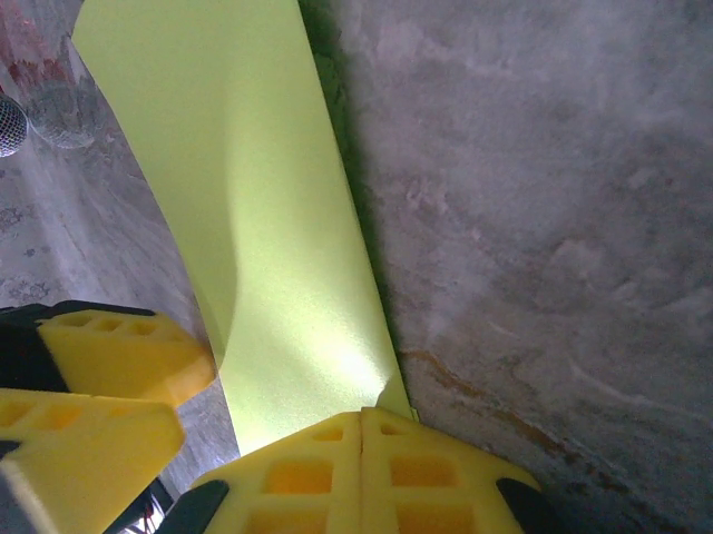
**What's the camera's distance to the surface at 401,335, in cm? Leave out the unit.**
7.8

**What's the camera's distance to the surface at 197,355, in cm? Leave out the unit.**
15.7

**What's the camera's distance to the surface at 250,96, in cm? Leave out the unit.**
8.6

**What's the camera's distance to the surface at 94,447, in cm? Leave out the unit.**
10.9

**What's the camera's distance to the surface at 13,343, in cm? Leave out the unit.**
15.4

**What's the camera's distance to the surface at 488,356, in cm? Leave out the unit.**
6.4

